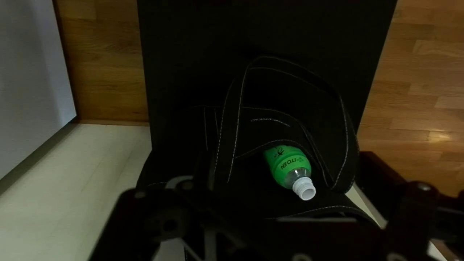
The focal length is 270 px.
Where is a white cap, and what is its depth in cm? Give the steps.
Location: (303, 187)
Edges: (296, 179), (313, 196)
Size in the image = sqrt((313 - 296)^2 + (196 - 179)^2) = 24 px
Physical size: about 3.5 cm
Depth = focal length * physical size / size in the image = 270 * 3.5 / 24 = 39.4 cm
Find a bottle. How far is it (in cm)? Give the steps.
Location: (287, 160)
Edges: (280, 145), (305, 200)
Size in the image = sqrt((305 - 280)^2 + (200 - 145)^2) = 60 px
Physical size: about 9.9 cm
Depth = focal length * physical size / size in the image = 270 * 9.9 / 60 = 44.5 cm
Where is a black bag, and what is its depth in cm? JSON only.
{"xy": [305, 114], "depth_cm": 66.8}
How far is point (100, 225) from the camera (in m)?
0.689
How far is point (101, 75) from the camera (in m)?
1.067
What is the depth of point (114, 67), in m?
1.055
